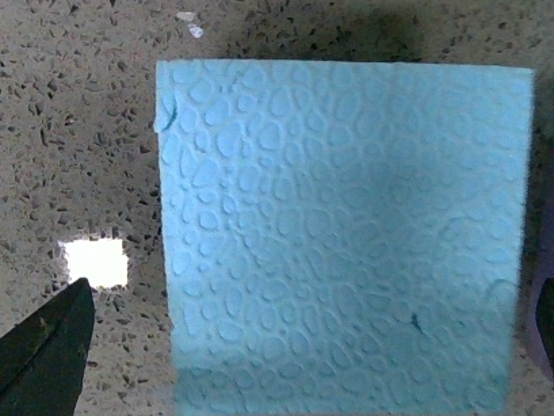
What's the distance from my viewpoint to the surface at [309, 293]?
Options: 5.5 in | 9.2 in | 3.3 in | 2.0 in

3.3 in

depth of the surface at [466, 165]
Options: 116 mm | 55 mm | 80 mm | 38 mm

80 mm

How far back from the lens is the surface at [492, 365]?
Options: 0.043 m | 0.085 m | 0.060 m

0.085 m

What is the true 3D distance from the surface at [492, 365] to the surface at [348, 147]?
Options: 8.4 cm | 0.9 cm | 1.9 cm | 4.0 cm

4.0 cm

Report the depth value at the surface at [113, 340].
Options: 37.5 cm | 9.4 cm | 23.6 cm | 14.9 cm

14.9 cm

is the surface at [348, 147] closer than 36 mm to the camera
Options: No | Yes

No

